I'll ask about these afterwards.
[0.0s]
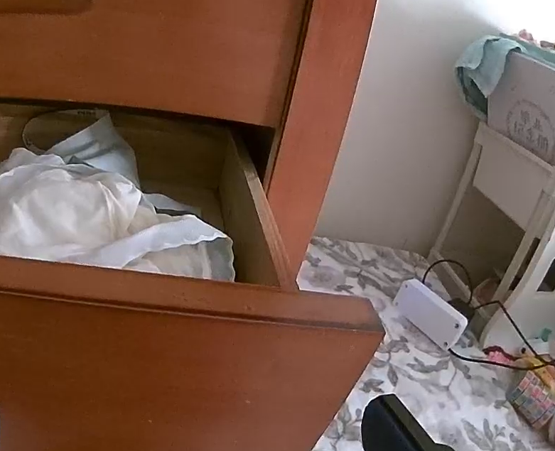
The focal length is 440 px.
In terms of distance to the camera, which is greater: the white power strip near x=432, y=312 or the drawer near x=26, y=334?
Looks like the white power strip.
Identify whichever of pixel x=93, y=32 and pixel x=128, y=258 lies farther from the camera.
It's pixel x=93, y=32.
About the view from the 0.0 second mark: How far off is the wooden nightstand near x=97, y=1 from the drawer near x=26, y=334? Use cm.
That's roughly 22.1 cm.
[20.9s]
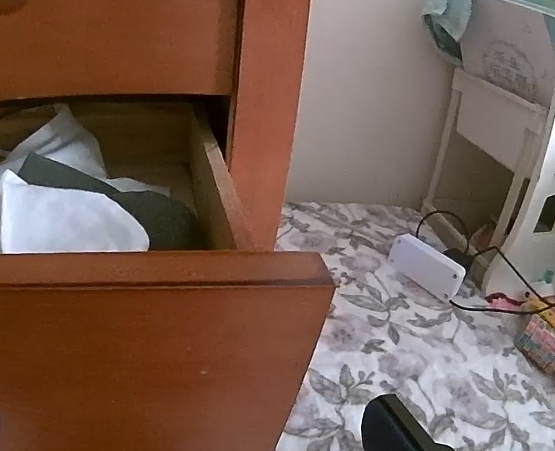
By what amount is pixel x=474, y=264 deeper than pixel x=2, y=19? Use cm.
Looks like 43.1 cm.
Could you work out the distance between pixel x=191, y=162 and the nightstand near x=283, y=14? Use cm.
~16.7 cm
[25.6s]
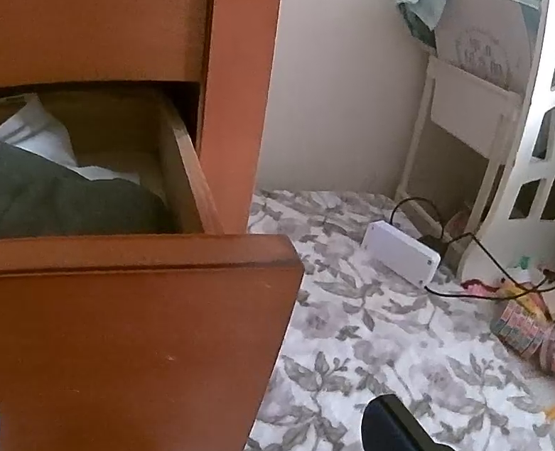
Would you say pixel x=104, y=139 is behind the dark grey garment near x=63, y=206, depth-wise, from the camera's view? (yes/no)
yes
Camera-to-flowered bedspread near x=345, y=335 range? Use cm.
Roughly 48.5 cm.
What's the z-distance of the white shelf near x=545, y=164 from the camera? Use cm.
Close to 58.9 cm.
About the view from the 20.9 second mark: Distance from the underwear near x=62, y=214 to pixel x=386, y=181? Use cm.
The distance is about 66.4 cm.
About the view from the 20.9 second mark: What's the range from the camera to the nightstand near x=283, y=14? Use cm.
I'd estimate 26.6 cm.
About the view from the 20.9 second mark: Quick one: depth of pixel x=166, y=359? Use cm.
It's roughly 13.8 cm from the lens.
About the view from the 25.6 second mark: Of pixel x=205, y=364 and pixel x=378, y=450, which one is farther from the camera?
That would be pixel x=205, y=364.
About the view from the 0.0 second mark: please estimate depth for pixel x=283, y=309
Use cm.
Pixel x=283, y=309 sits about 13.8 cm away.
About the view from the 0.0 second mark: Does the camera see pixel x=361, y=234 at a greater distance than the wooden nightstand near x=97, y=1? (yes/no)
yes
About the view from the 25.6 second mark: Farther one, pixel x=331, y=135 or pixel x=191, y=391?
pixel x=331, y=135
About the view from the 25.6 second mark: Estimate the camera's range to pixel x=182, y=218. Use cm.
The depth is 25.9 cm.
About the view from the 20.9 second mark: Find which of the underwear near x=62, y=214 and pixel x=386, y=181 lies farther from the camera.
Looks like pixel x=386, y=181.
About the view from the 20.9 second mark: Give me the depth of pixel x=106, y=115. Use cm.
Approximately 37.1 cm.
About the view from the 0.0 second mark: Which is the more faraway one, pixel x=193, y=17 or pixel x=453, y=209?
Pixel x=453, y=209 is the farther one.
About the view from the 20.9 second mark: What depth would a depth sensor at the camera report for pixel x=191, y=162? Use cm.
About 38.4 cm.
